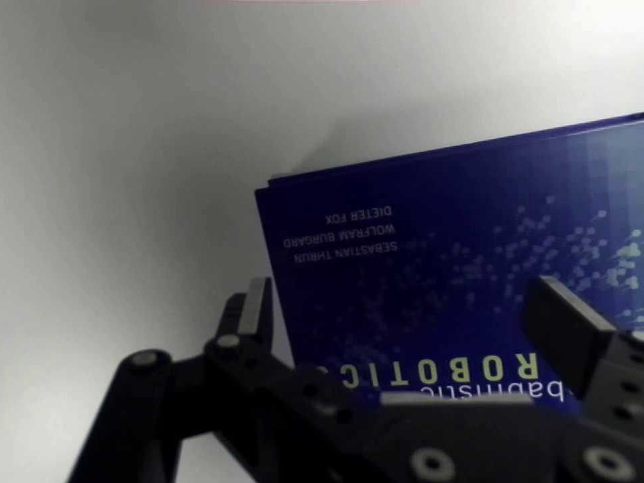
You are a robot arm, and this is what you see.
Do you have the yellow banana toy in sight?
nope
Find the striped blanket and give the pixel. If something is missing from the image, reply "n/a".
n/a
Can you see a blue book?
yep
what's the real distance pixel (588,113) to pixel (247,66)
19.0 cm
table visible?
yep
